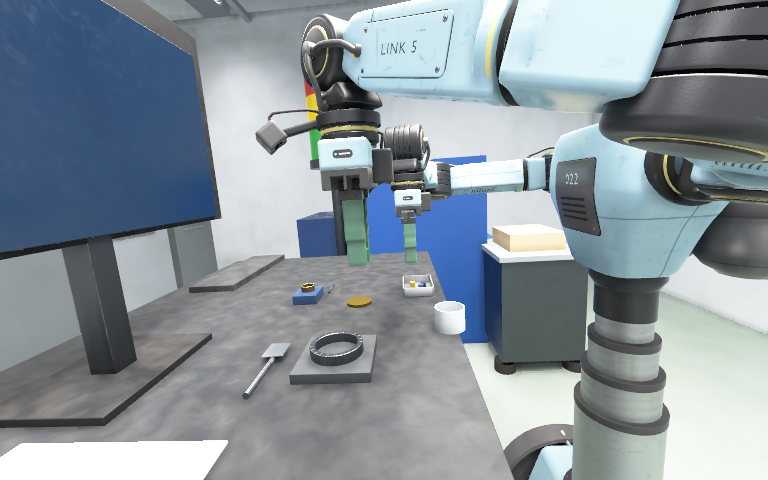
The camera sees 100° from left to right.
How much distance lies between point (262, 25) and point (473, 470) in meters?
4.759

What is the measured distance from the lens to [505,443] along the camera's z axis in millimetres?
1372

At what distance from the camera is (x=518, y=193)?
4.040m

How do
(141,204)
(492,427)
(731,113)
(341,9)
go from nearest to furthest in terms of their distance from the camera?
(731,113), (492,427), (141,204), (341,9)

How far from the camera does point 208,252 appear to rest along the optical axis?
3.295 metres

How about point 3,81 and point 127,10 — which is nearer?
point 3,81

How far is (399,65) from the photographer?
0.256 meters

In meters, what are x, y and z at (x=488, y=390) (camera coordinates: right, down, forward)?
(0.554, 0.797, 1.722)

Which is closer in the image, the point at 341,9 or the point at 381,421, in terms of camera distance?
the point at 381,421

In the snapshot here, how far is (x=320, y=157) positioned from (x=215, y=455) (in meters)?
0.394

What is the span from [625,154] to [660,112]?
0.411 metres

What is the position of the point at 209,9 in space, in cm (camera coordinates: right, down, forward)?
(-183.9, -242.9, 342.4)

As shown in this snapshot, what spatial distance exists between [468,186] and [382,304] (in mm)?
395

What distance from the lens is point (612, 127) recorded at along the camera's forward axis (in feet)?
0.593

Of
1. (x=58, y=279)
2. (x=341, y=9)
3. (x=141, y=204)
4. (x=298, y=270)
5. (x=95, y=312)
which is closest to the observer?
(x=95, y=312)

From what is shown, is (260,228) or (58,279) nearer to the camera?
(58,279)

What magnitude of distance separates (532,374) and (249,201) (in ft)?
12.336

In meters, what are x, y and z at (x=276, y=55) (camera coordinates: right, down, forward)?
(-1.298, -2.227, 3.923)

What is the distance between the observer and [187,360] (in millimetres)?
663

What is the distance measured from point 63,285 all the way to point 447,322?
2285mm

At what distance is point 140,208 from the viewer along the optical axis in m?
0.667

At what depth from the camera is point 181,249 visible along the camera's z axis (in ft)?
9.516

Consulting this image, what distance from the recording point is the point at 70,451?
0.432 metres
